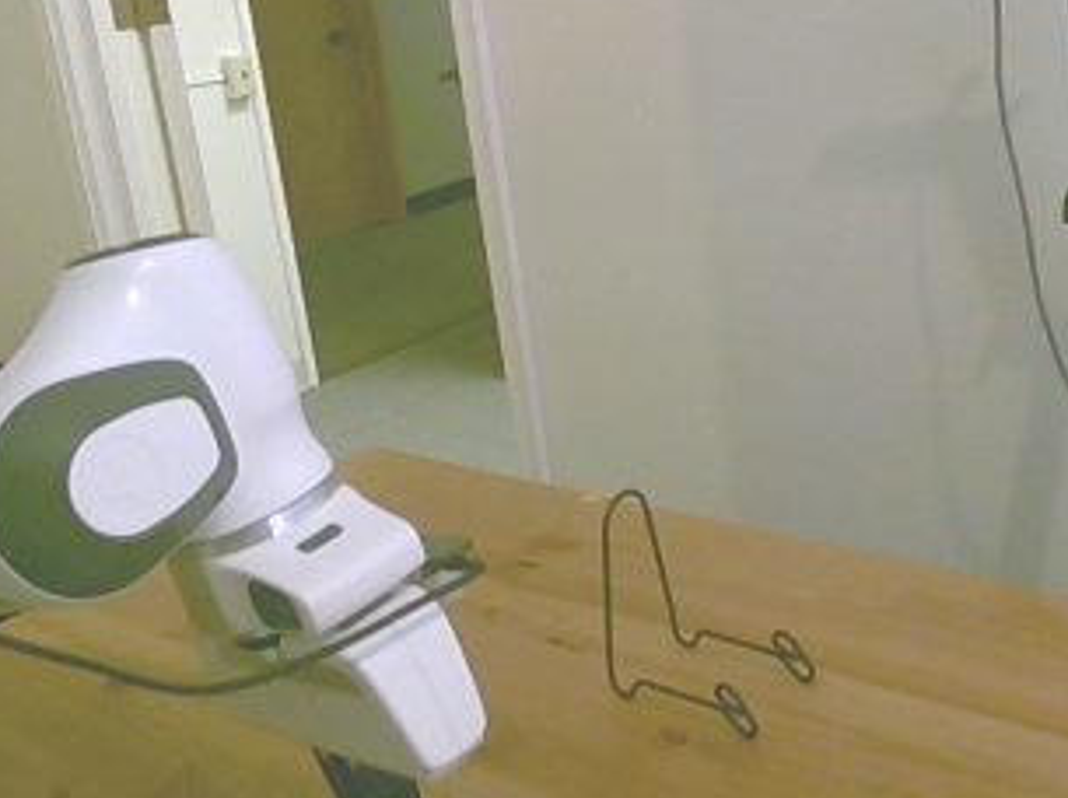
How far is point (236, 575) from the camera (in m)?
0.60
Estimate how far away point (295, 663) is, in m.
0.65
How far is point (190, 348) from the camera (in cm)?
59.0
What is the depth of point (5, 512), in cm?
51.3
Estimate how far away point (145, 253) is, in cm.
59.1
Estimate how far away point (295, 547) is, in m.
0.61
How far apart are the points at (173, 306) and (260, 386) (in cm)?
5.3
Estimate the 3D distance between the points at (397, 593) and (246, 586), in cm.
6.5
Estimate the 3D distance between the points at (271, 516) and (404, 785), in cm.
15.8
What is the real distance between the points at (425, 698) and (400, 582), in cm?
4.9
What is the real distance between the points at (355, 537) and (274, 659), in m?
0.10
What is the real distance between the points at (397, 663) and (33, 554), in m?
0.15
